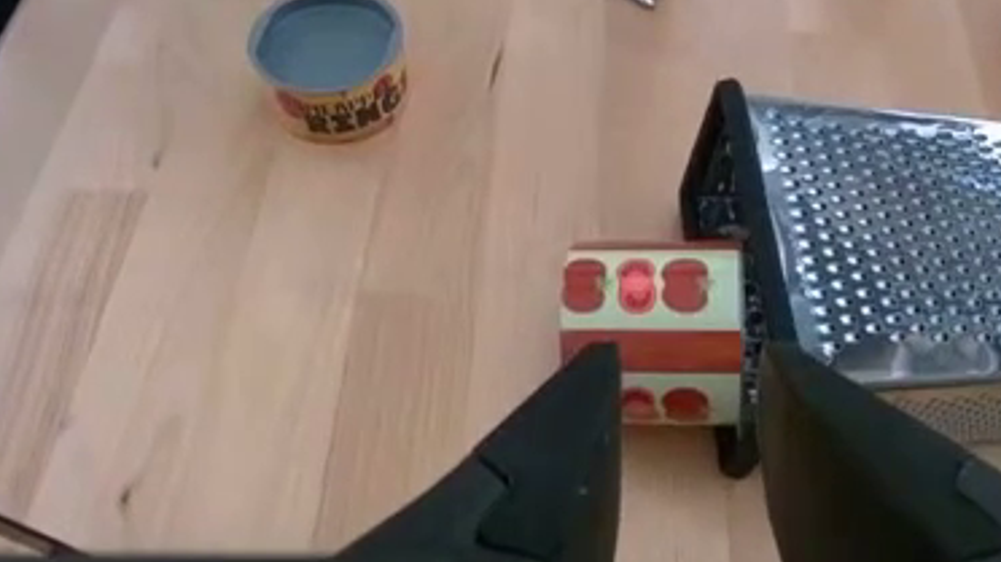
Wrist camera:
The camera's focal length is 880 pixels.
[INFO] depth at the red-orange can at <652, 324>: 274 mm
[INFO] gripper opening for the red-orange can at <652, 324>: 56 mm
